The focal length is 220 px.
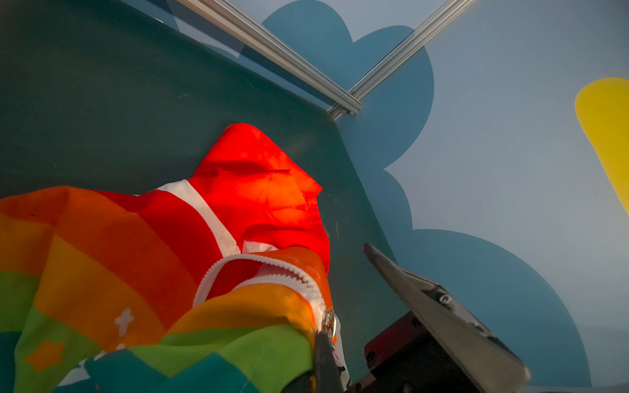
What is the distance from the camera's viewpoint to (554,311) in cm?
53.4

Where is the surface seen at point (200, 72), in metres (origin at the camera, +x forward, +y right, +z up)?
(0.347, -0.174, 0.206)

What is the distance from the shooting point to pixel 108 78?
9.46 inches

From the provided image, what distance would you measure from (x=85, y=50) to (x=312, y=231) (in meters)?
0.329

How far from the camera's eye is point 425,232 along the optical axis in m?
0.657

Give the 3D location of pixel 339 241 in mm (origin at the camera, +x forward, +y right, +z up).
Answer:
(472, 63, -60)

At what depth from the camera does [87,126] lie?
21.0cm

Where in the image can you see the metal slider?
(329, 322)

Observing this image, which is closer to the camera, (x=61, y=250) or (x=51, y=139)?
(x=61, y=250)

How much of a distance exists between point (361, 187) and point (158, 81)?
0.543 meters

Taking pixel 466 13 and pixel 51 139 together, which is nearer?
pixel 51 139

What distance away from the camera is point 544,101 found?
0.495 m

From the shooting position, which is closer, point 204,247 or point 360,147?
point 204,247

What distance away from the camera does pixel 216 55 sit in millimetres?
394

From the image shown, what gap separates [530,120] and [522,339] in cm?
51.6

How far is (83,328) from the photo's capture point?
0.148m

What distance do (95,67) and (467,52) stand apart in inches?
28.90

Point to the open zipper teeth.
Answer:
(289, 268)

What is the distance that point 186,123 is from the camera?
0.293 metres
